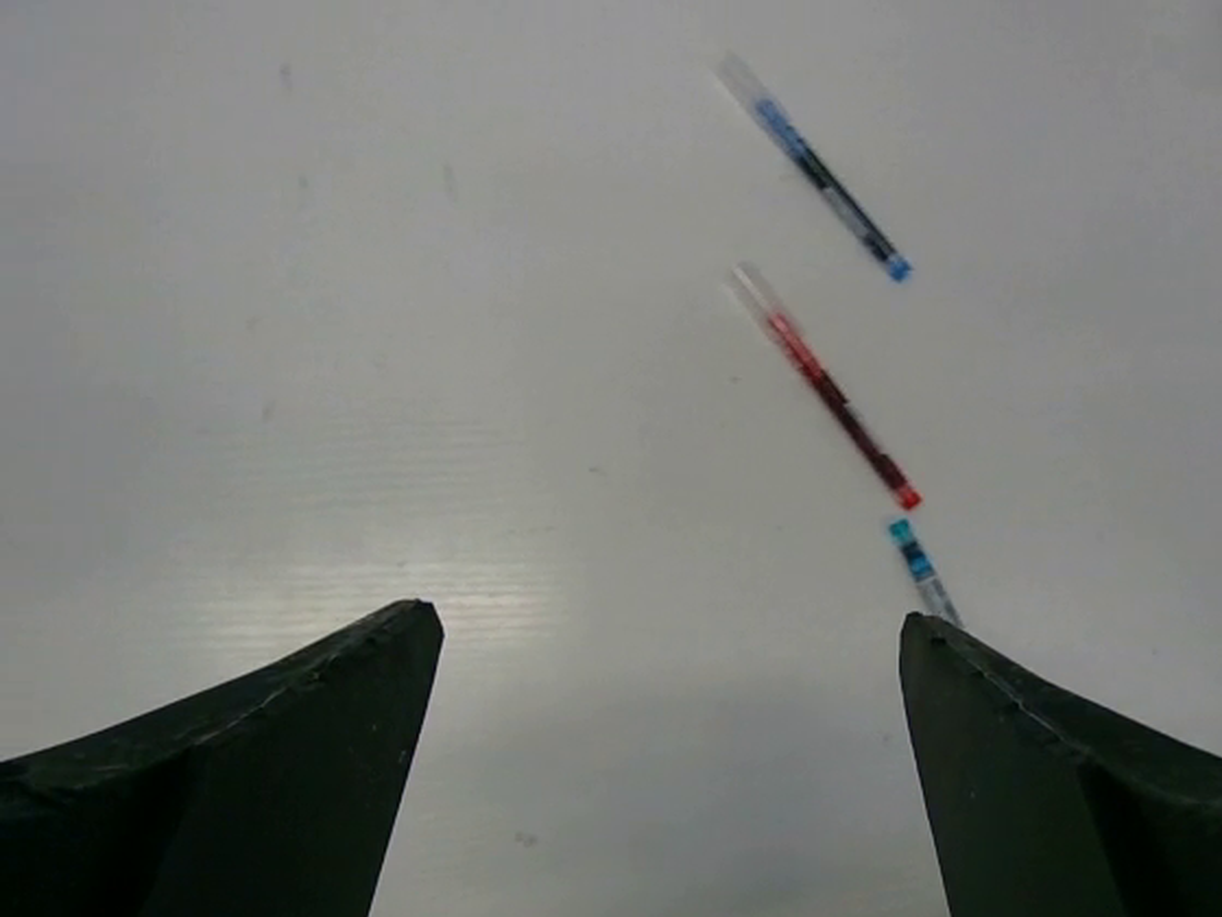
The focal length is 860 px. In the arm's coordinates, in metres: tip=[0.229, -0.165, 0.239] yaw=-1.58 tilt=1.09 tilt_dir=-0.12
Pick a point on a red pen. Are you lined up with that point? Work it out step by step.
Red pen: pixel (753, 289)
Where the gripper would land if lowered vertically: (575, 671)
Error right in the image ≈ 0.078 m
Error up in the image ≈ 0.181 m
Image right, in the arm's axes = (cos(yaw), sin(yaw)) = (cos(-1.58), sin(-1.58)) = (-0.009, -1.000)
Image up, in the arm's axes = (-sin(yaw), cos(yaw)) = (1.000, -0.009)
Move = error right × image right + error up × image up = 0.078 × (-0.009, -1.000) + 0.181 × (1.000, -0.009) = (0.180, -0.080) m
Goal = tip + move = (0.229, -0.165) + (0.180, -0.080) = (0.409, -0.245) m
Length of the move = √(0.180² + (-0.080)²) = 0.197 m
Lined up (within 0.02 m)? 0.197 ≥ 0.02, so no
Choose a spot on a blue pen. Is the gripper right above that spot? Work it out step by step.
Blue pen: pixel (738, 77)
Where the gripper would land if lowered vertically: (575, 671)
Error right in the image ≈ 0.070 m
Error up in the image ≈ 0.294 m
Image right, in the arm's axes = (cos(yaw), sin(yaw)) = (cos(-1.58), sin(-1.58)) = (-0.009, -1.000)
Image up, in the arm's axes = (-sin(yaw), cos(yaw)) = (1.000, -0.009)
Move = error right × image right + error up × image up = 0.070 × (-0.009, -1.000) + 0.294 × (1.000, -0.009) = (0.293, -0.073) m
Goal = tip + move = (0.229, -0.165) + (0.293, -0.073) = (0.522, -0.238) m
Length of the move = √(0.293² + (-0.073)²) = 0.302 m
Lined up (within 0.02 m)? 0.302 ≥ 0.02, so no
